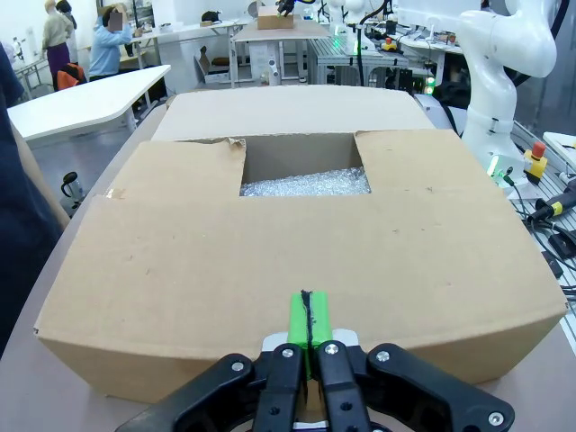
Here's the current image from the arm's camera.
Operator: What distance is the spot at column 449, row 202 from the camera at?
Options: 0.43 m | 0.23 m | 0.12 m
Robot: 0.23 m
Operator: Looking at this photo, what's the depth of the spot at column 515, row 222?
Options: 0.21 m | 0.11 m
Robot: 0.21 m
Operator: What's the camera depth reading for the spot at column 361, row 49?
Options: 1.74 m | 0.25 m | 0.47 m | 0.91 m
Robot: 1.74 m
